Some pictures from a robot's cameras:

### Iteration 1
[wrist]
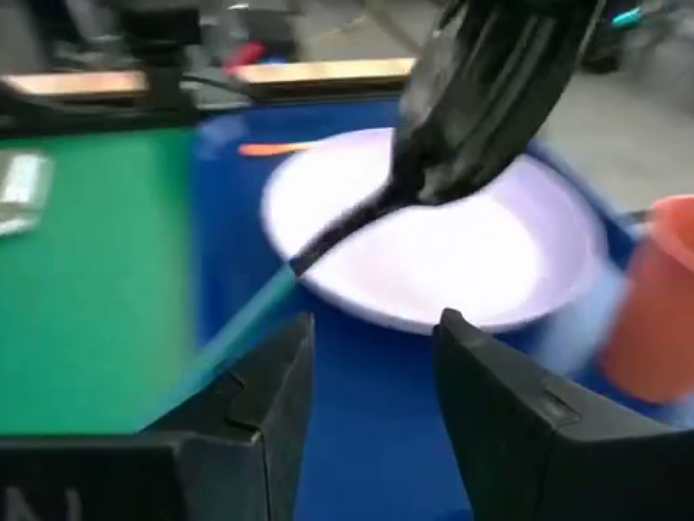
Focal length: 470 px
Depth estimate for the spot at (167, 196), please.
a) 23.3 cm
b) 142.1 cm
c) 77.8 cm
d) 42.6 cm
d)

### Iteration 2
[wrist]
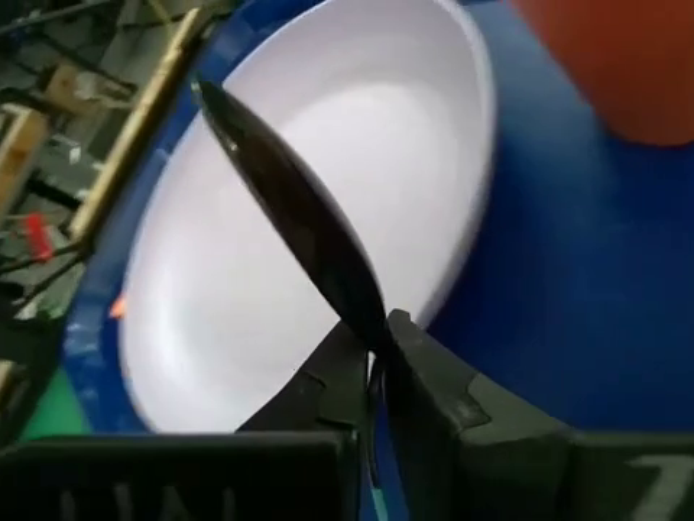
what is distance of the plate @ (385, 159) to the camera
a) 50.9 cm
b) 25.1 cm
b)
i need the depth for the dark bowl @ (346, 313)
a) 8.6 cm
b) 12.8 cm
a)

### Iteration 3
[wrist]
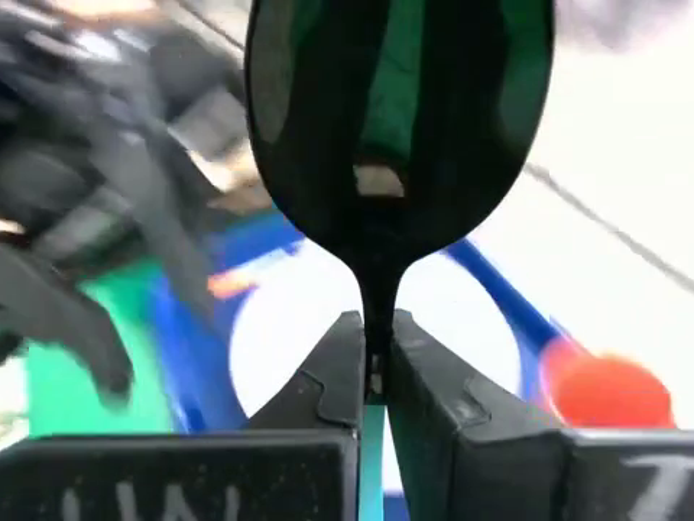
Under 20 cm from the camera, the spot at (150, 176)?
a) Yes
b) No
a)
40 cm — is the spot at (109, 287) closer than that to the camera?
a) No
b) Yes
a)
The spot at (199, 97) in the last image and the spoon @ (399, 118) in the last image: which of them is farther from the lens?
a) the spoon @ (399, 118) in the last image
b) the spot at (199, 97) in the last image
b)
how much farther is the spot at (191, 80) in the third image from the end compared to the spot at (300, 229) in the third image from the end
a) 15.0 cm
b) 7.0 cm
a)
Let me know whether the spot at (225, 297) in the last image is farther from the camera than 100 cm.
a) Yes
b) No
b)
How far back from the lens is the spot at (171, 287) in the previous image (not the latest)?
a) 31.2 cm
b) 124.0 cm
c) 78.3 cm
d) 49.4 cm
a)
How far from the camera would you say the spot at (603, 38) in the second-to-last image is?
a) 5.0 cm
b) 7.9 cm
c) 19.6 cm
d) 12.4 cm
d)
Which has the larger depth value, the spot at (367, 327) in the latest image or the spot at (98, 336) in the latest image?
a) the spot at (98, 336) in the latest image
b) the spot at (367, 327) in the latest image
a)
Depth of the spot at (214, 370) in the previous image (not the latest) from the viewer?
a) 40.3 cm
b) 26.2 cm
b)
